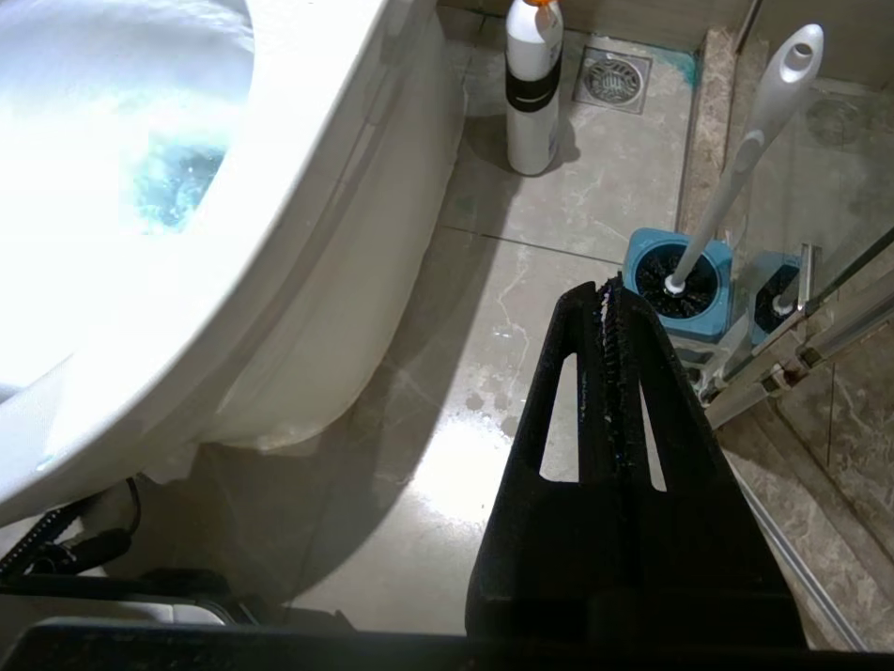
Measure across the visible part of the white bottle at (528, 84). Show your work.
Real size ≈ 5.7 cm
Opposite edges: (506, 84), (559, 84)
Size in pixels = 559 - 506 = 53 px
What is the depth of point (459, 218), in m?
0.784
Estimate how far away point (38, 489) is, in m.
0.285
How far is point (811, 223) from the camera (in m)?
0.406
